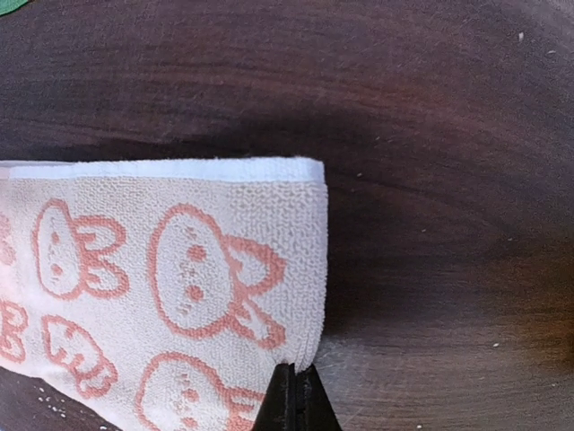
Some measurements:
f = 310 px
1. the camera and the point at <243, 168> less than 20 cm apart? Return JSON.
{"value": true}
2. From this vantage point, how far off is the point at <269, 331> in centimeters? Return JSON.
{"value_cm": 9.7}
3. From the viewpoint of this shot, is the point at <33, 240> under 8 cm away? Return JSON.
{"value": false}
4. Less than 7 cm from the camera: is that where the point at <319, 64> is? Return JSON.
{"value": false}
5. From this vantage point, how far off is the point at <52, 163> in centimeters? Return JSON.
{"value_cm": 12.2}
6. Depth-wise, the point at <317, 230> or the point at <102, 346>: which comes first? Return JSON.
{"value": "point at <317, 230>"}
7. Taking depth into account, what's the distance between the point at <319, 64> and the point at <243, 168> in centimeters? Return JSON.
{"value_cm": 5.8}
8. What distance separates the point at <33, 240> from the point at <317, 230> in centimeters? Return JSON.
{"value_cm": 14.7}
